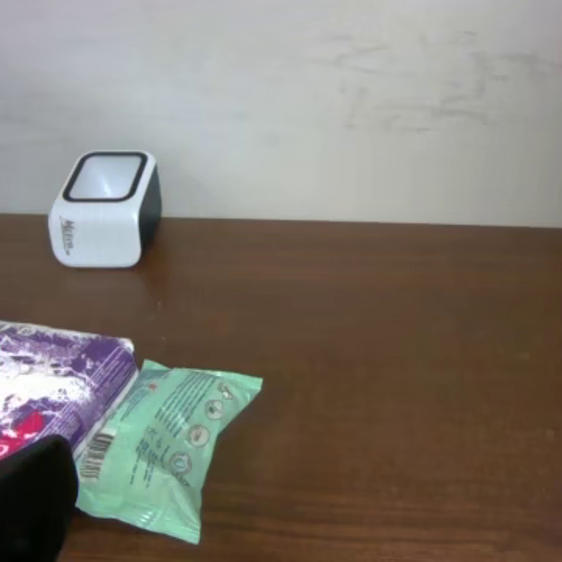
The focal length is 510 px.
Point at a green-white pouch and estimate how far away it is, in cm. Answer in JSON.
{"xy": [147, 455], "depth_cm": 26.0}
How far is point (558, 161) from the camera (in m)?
0.574
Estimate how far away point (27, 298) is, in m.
0.470
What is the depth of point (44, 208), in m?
0.640
